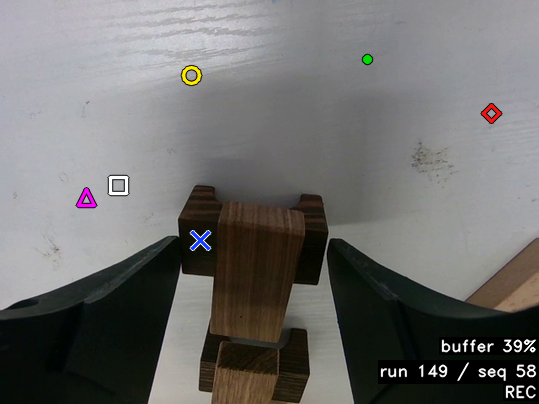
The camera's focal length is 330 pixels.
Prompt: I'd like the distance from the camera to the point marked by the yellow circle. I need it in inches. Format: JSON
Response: {"answer_in": 5.1}

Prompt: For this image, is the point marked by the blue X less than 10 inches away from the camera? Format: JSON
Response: {"answer": true}

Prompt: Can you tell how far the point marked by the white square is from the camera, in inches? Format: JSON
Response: {"answer_in": 6.1}

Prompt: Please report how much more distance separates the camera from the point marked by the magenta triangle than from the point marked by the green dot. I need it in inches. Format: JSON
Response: {"answer_in": 1.5}

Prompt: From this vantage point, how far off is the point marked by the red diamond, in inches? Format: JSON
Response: {"answer_in": 5.2}

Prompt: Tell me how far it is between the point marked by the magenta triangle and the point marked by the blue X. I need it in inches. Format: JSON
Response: {"answer_in": 2.8}

